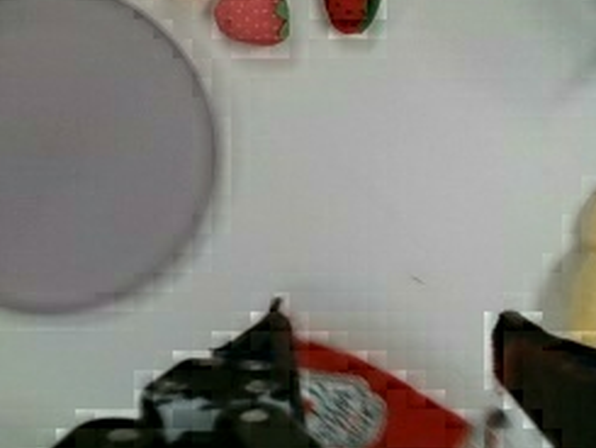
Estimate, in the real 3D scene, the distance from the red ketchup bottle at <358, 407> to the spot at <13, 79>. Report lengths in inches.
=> The 3D distance between the red ketchup bottle at <358, 407> and the spot at <13, 79> comes to 13.2 inches.
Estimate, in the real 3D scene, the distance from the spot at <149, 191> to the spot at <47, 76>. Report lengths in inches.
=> The 3D distance between the spot at <149, 191> and the spot at <47, 76> comes to 4.1 inches.
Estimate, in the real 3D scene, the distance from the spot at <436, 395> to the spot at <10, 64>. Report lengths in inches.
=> The 3D distance between the spot at <436, 395> and the spot at <10, 64> comes to 15.0 inches.
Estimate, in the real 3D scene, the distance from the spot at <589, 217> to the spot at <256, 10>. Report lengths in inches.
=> The 3D distance between the spot at <589, 217> and the spot at <256, 10> comes to 11.2 inches.
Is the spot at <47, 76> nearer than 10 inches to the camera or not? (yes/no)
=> no
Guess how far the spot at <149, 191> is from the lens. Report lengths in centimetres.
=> The depth of the spot at <149, 191> is 52.5 centimetres.
